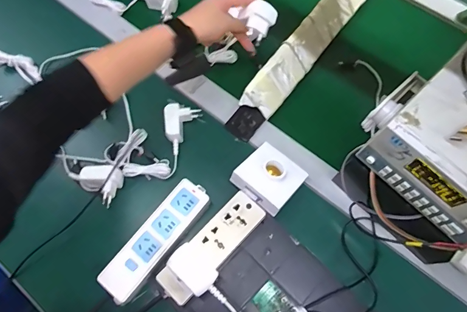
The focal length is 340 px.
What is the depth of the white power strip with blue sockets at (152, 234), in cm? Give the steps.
Edge pixels: (201, 187), (108, 293)
True size ≈ 21.2 cm
Size in pixels = sqrt((201 - 108)^2 + (293 - 187)^2) = 141 px
Depth = focal length * true size / size in pixels = 340 * 21.2 / 141 = 51.1 cm
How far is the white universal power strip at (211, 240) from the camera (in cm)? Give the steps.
Edge pixels: (250, 197), (170, 296)
True size ≈ 18.0 cm
Size in pixels = sqrt((250 - 170)^2 + (296 - 197)^2) = 127 px
Depth = focal length * true size / size in pixels = 340 * 18.0 / 127 = 48.2 cm
